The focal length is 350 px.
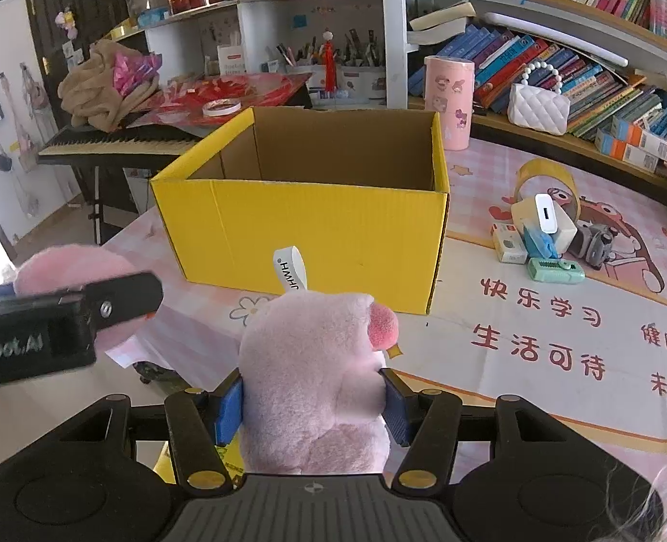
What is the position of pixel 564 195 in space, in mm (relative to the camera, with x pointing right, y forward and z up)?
(369, 478, 124)

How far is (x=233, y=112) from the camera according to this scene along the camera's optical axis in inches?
25.53

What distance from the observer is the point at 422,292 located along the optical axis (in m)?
0.29

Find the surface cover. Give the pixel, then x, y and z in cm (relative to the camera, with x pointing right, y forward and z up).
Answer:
(540,326), at (19.2, 28.8, -4.8)

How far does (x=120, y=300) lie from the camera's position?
11.8cm

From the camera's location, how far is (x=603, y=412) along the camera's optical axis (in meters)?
0.22

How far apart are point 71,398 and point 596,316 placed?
4.930ft

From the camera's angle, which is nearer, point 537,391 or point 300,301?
point 300,301

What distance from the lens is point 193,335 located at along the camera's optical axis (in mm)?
325

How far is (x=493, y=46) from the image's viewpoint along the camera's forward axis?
22.95 inches

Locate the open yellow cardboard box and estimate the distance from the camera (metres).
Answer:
(314, 240), 0.279 metres

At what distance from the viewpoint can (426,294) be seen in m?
0.29

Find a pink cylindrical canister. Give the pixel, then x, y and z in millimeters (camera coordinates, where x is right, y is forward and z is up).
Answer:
(448, 101), at (195, 531, 283)

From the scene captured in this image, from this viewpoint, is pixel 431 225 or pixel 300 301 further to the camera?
pixel 431 225

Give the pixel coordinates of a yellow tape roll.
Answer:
[547,182]

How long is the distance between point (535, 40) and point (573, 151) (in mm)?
242

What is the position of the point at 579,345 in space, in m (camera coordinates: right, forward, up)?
(0.228, 0.268, -0.064)

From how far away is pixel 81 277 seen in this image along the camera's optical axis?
0.395 feet

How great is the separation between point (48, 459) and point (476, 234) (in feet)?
1.39

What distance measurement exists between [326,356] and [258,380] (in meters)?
0.02

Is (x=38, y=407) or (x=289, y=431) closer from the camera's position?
(x=289, y=431)

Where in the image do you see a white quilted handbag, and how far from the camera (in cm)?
(538,105), 56.0 cm
